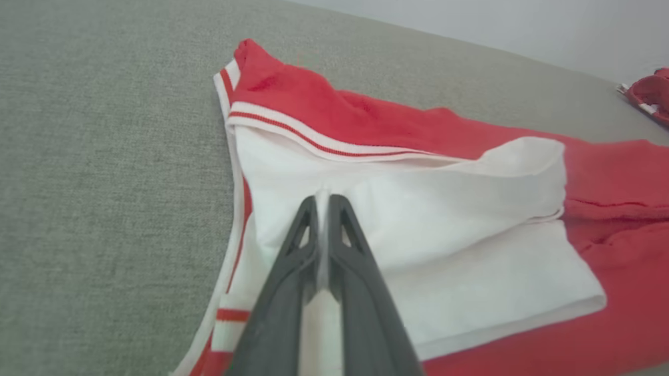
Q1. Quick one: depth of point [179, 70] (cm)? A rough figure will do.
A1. 19 centimetres

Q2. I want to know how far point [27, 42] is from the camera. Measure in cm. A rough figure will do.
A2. 17 centimetres

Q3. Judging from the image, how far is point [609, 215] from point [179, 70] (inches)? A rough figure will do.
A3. 11 inches

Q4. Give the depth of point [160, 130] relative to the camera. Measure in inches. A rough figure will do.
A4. 6 inches

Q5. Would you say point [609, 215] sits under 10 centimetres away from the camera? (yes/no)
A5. no

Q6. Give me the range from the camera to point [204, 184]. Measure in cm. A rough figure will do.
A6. 15 centimetres

